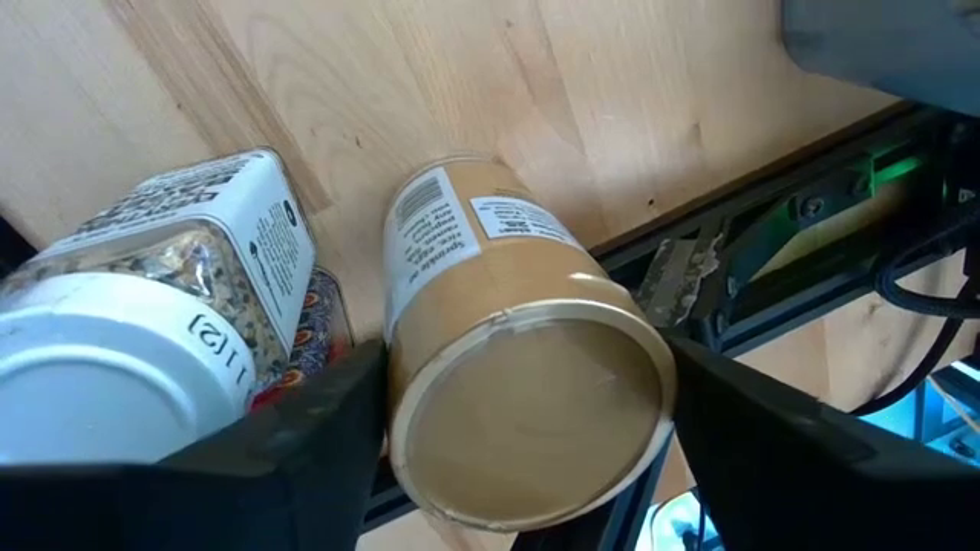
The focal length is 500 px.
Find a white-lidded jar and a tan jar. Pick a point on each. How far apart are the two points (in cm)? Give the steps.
White-lidded jar: at (153, 337), depth ≈ 7.9 cm
Tan jar: at (490, 291), depth ≈ 8.9 cm
Offset in the image plane ≈ 5.4 cm
Depth offset = 8.9 - 7.9 = 1.0 cm
Total distance = √(offset in the image plane² + depth offset²) = √(5.4² + 1.0²) = 5.5 cm
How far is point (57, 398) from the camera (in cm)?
7.8
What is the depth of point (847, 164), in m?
0.187
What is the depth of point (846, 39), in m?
0.160
